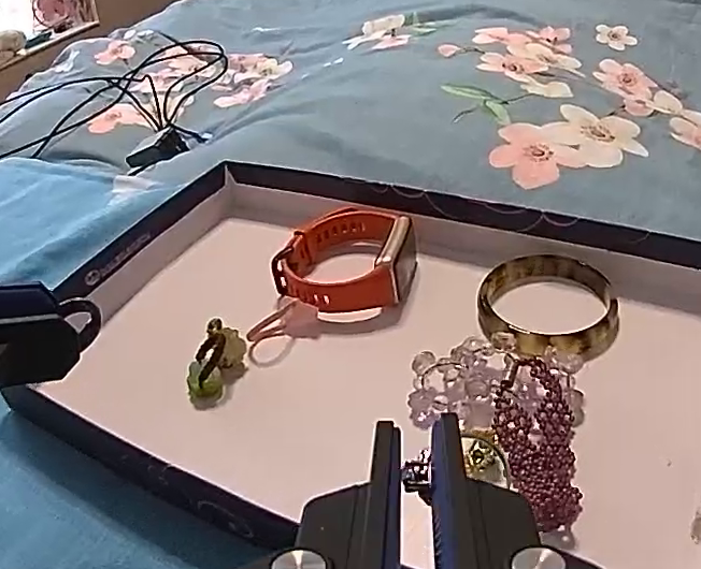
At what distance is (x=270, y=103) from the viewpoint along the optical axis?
682 millimetres

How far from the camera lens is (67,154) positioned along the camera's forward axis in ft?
2.560

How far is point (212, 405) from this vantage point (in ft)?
0.872

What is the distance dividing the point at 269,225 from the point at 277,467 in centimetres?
17.2

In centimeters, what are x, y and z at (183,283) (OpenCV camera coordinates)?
(-8.8, 0.0, 33.9)

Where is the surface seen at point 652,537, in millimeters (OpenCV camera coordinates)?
(96, 83, 187)

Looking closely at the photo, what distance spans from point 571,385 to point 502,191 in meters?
0.287

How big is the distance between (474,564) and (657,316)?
22.7cm

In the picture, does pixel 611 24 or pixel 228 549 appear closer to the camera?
pixel 228 549

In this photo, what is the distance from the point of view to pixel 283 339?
29.3cm

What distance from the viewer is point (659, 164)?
50.8cm

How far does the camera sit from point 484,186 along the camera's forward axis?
50.7 cm

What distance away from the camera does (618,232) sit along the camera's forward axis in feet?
0.923

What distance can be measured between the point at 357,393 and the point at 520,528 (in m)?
0.171

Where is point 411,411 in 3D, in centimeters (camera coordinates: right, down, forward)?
(2.3, 4.9, 24.9)

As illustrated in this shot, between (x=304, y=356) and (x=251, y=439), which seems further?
(x=304, y=356)

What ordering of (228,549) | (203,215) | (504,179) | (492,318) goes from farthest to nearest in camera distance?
(504,179)
(203,215)
(492,318)
(228,549)

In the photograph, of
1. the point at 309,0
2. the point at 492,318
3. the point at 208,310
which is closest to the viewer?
the point at 492,318

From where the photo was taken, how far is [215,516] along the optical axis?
0.209 meters

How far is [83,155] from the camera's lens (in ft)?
2.537

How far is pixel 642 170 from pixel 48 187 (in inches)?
18.54

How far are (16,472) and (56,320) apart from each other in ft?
0.400

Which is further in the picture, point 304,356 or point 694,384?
point 304,356
